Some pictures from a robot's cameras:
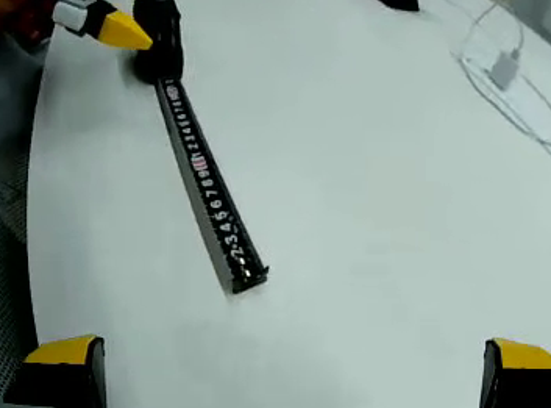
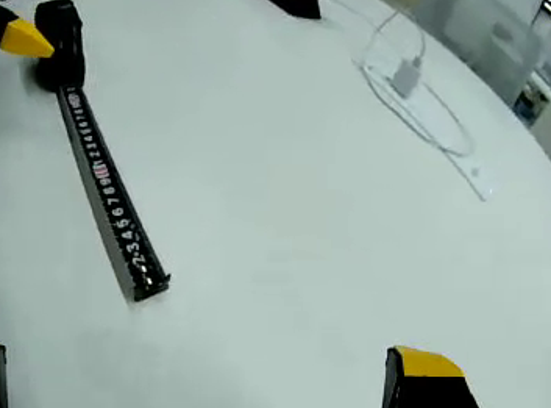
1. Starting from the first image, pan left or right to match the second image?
Right.
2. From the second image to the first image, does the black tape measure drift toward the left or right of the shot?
Right.
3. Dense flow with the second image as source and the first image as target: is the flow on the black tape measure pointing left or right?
Right.
